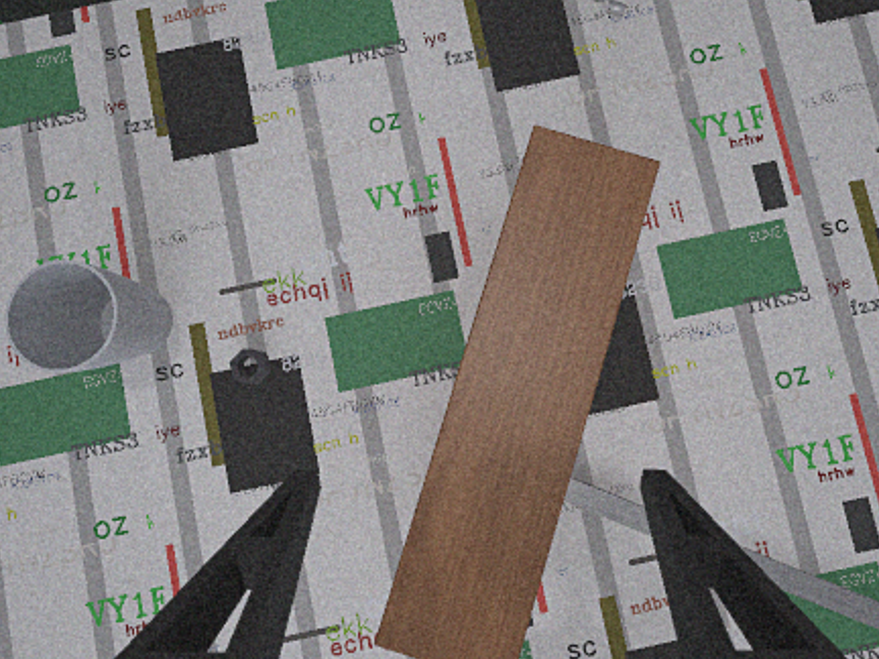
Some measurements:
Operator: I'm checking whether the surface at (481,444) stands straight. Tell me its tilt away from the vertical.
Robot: about 90 degrees
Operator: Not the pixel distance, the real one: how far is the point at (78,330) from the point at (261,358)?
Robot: about 10.3 cm
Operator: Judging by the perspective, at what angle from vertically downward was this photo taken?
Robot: about 5 degrees
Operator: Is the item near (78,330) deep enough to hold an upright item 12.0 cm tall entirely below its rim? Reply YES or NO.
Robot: NO
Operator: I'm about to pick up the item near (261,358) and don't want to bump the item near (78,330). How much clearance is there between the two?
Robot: about 4.2 cm
